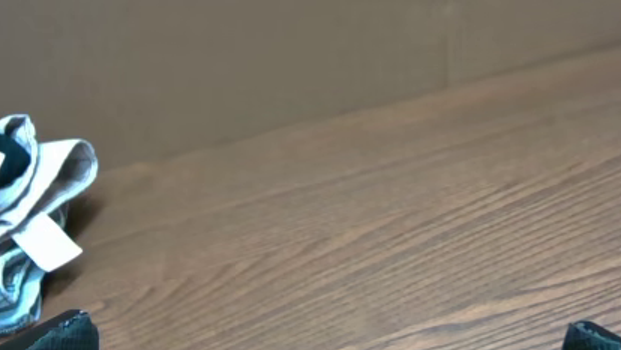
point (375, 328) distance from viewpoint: 32.1 centimetres
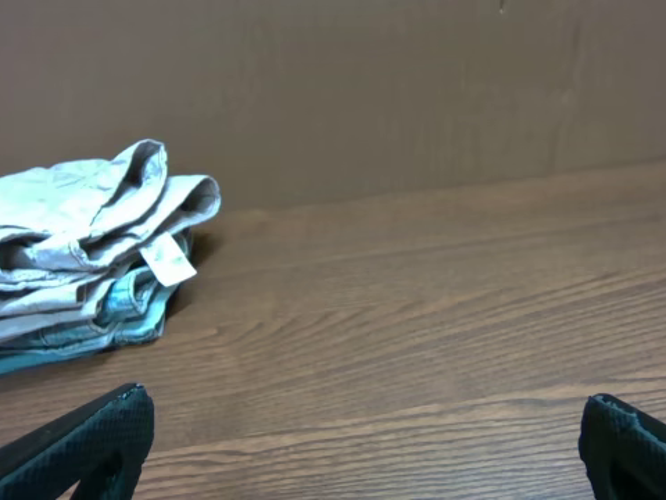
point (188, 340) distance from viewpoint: 39.3 centimetres
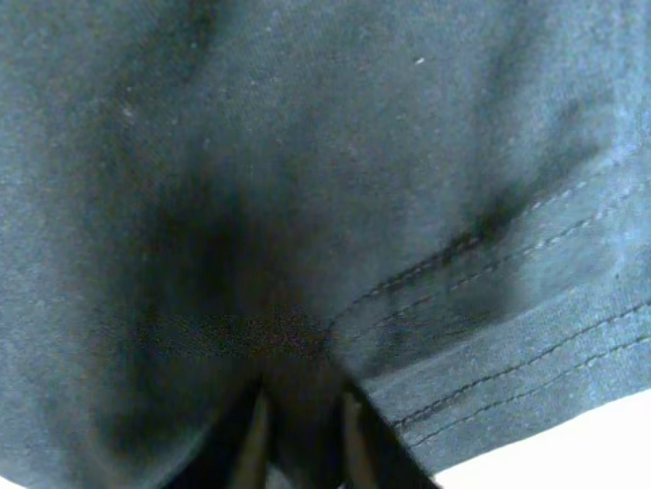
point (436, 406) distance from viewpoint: 9.7 centimetres
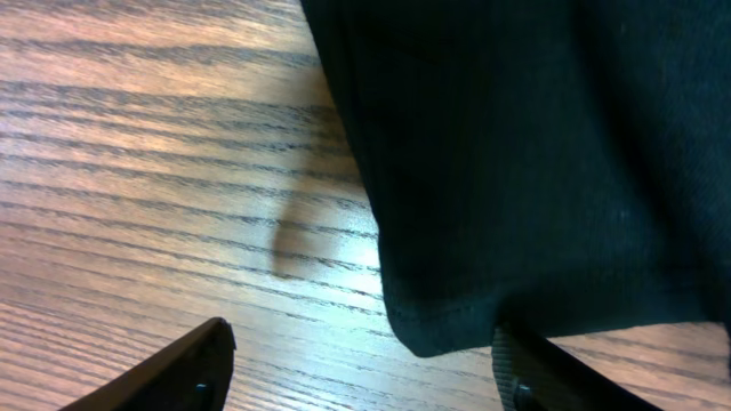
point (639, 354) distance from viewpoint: 10.3 centimetres
